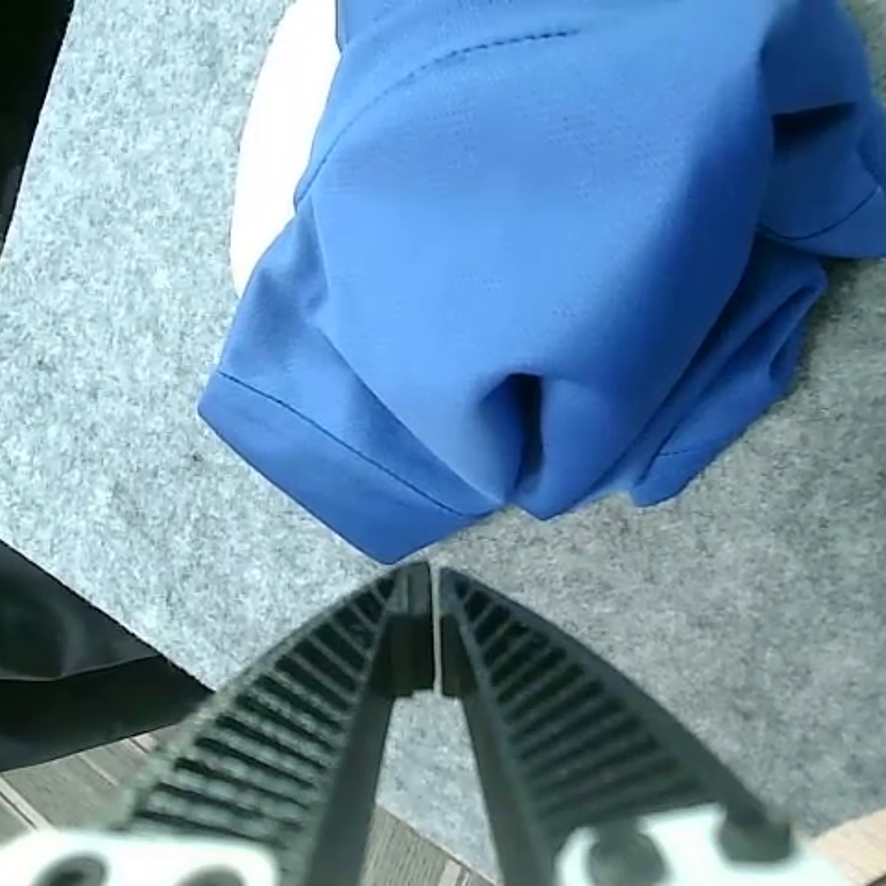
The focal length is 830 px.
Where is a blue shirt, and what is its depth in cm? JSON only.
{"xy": [574, 239], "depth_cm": 14.7}
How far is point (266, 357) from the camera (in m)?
0.23
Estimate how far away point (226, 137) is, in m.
0.34
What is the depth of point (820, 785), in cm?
21.5
